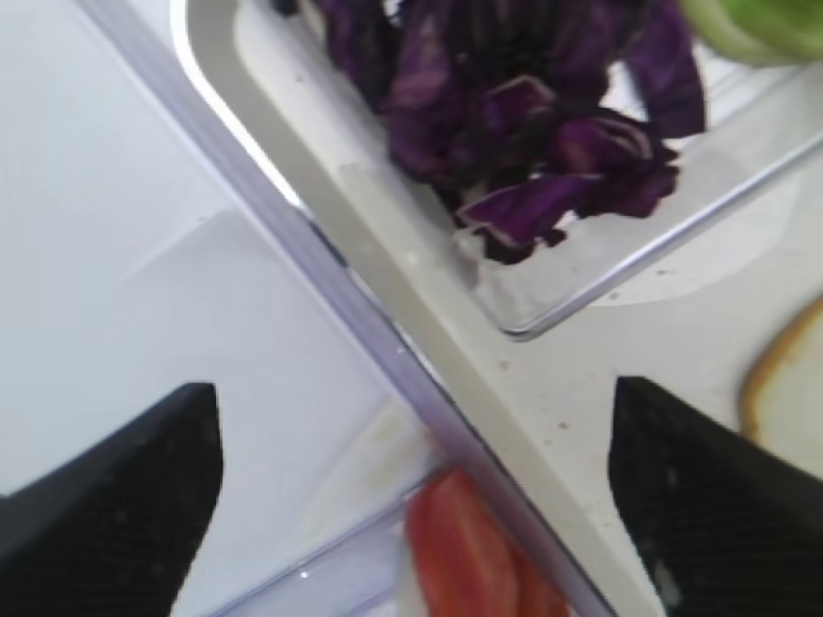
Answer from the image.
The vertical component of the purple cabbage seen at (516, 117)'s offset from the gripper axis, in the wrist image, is 4.7 cm up.
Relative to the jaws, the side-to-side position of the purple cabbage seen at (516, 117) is 3.0 cm right.
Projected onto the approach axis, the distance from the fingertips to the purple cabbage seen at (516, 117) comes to 8.5 cm.
